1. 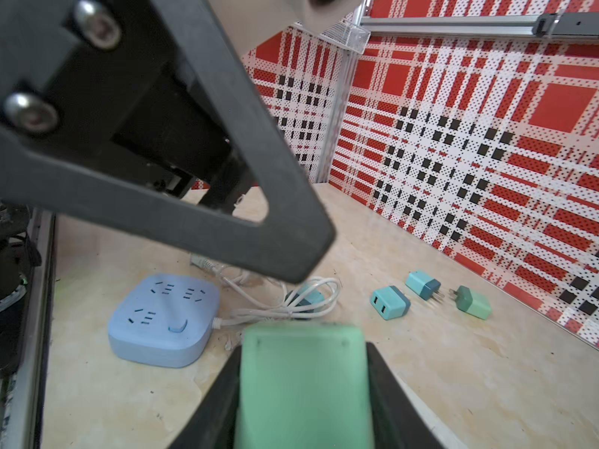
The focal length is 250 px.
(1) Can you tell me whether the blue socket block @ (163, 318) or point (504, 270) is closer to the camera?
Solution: The blue socket block @ (163, 318)
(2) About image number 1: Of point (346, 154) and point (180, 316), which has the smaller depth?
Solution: Point (180, 316)
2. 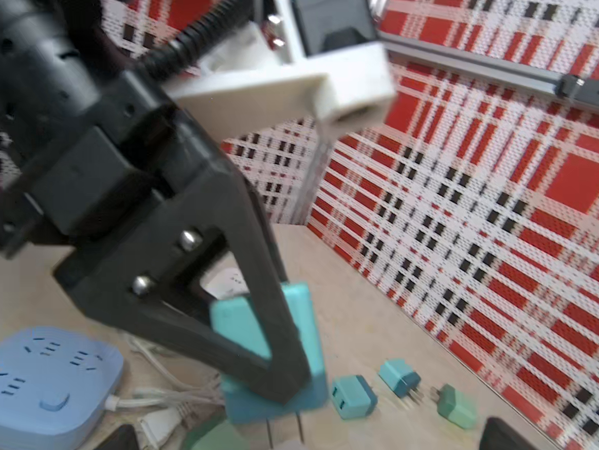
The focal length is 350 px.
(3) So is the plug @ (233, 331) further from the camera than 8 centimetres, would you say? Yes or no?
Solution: Yes
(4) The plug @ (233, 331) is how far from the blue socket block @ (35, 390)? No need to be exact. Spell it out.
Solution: Twenty-four centimetres
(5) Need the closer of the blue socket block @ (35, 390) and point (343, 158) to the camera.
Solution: The blue socket block @ (35, 390)
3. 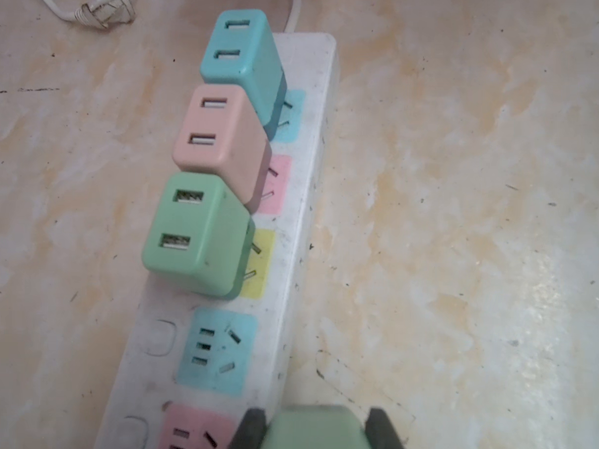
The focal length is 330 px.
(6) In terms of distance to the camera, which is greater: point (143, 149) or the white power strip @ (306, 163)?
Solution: Point (143, 149)
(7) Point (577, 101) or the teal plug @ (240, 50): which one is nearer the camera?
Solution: The teal plug @ (240, 50)
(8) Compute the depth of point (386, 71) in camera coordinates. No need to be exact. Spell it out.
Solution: Twenty-three centimetres
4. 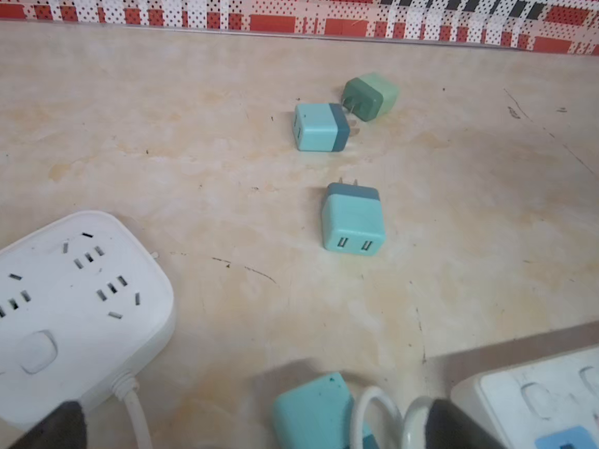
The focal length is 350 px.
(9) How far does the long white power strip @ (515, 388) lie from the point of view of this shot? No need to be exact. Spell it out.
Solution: Twenty centimetres
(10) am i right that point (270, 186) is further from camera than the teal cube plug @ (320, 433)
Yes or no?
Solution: Yes
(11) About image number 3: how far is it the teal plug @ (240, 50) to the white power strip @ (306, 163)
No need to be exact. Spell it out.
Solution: Six centimetres
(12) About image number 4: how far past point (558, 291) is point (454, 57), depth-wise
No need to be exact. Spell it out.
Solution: Twenty-two centimetres
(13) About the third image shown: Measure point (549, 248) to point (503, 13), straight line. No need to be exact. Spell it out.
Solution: Sixteen centimetres
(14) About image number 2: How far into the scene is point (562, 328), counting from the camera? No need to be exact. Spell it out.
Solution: Fifty-six centimetres
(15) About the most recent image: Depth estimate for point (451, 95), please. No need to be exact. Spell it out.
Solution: Forty-five centimetres
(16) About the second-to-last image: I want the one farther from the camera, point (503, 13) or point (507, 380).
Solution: Point (503, 13)
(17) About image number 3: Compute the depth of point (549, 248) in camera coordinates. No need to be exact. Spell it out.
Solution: Seventeen centimetres
